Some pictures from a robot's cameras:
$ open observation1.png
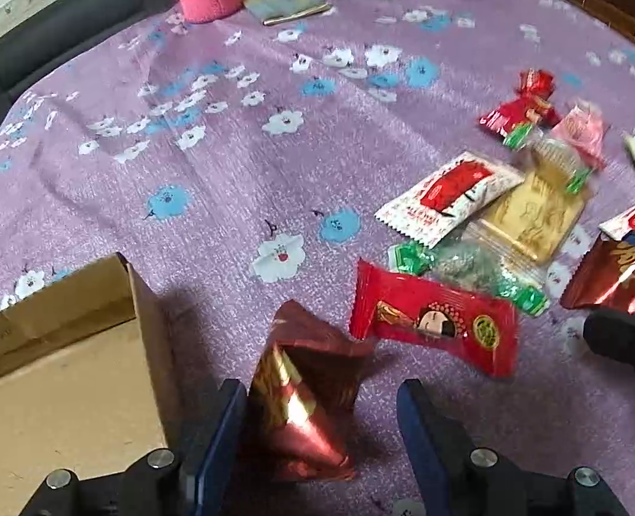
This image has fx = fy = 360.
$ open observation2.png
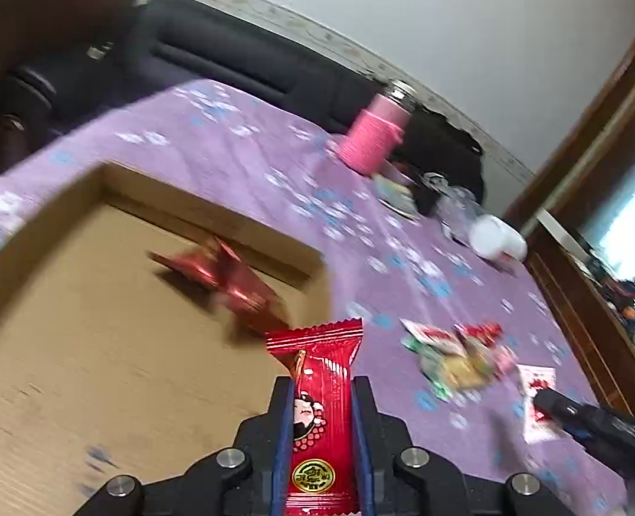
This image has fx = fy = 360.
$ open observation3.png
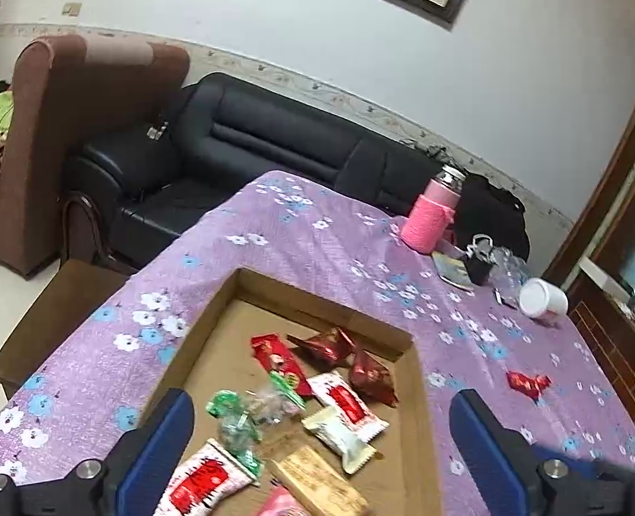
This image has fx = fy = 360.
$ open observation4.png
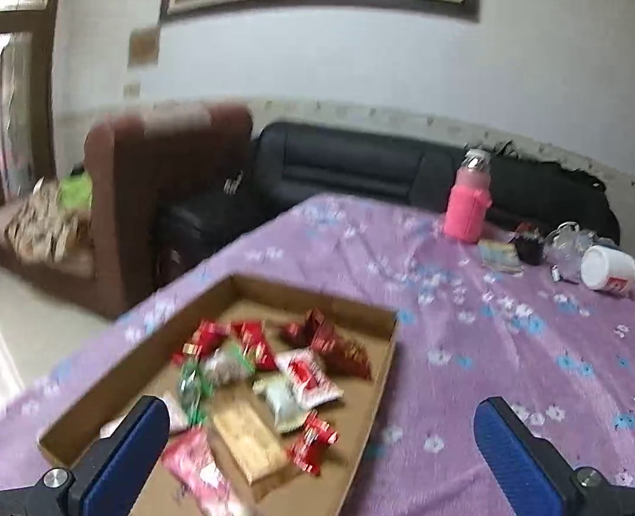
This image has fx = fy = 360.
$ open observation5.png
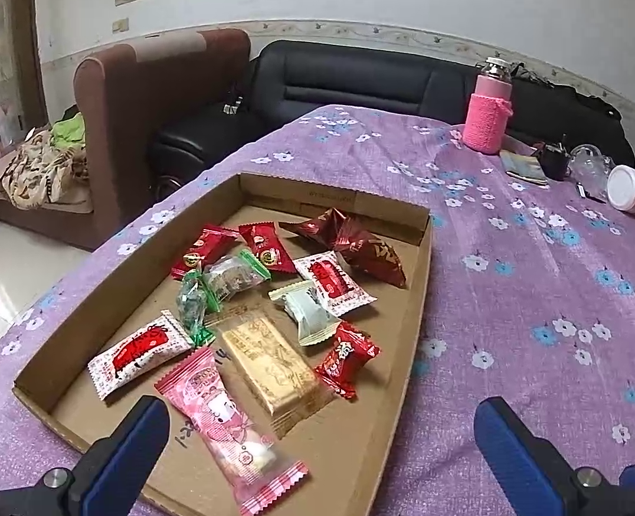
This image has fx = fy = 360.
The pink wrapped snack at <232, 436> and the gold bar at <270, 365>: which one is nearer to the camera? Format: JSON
{"answer": "pink wrapped snack"}

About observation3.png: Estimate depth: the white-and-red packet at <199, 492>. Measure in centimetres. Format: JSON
{"answer_cm": 17.5}

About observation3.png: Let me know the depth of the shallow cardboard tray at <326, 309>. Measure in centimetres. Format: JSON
{"answer_cm": 37.2}

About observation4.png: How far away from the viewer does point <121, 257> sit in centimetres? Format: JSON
{"answer_cm": 132.6}

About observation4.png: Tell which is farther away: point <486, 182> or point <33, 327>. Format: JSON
{"answer": "point <33, 327>"}

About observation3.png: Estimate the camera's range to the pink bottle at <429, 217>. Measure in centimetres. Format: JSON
{"answer_cm": 71.0}

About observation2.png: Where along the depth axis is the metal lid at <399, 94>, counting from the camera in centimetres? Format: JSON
{"answer_cm": 59.4}

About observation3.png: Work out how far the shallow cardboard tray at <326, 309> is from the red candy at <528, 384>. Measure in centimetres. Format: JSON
{"answer_cm": 33.2}

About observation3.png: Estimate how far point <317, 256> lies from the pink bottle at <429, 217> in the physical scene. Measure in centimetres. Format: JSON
{"answer_cm": 30.6}

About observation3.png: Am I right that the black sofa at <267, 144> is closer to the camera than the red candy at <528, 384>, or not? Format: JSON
{"answer": false}

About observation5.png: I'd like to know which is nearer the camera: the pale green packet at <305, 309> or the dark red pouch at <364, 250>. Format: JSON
{"answer": "pale green packet"}

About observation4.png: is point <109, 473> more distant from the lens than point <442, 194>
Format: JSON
{"answer": false}

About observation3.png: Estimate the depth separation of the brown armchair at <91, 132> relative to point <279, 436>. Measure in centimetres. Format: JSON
{"answer_cm": 89.4}

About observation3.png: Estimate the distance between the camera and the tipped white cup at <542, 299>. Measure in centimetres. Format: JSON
{"answer_cm": 67.3}

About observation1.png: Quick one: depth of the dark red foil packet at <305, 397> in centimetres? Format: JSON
{"answer_cm": 10.2}

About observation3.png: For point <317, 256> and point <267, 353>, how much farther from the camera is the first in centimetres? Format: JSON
{"answer_cm": 22.0}

